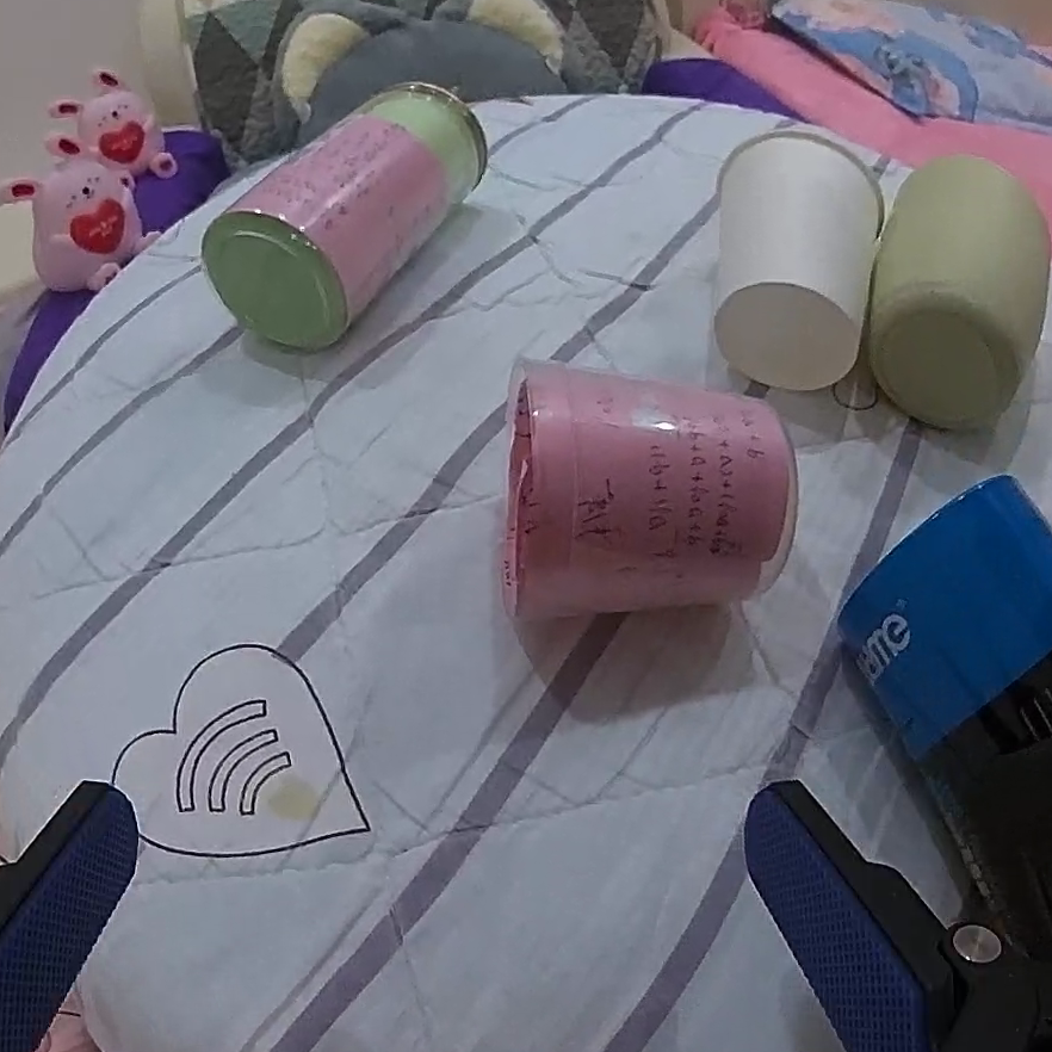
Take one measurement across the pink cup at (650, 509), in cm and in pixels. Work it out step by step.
Actual size ≈ 5.4 cm
Edges: (646, 607), (657, 382)
Apparent size = √((657 − 646)² + (607 − 382)²) = 225 px
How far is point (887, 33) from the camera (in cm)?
74.3
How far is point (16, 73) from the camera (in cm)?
86.9
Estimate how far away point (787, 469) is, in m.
0.159
